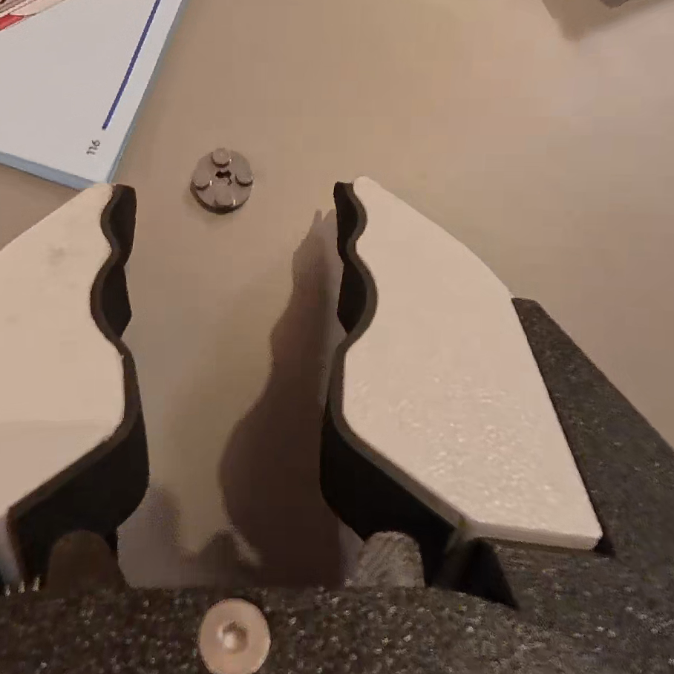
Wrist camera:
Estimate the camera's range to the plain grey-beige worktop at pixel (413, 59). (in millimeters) 160 millimeters
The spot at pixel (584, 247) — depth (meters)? 0.164 meters
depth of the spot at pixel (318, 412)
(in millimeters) 153 millimeters
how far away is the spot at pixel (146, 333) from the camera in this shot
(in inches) 5.8 inches
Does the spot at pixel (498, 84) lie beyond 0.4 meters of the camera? Nope
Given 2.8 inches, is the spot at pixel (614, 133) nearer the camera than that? Nope
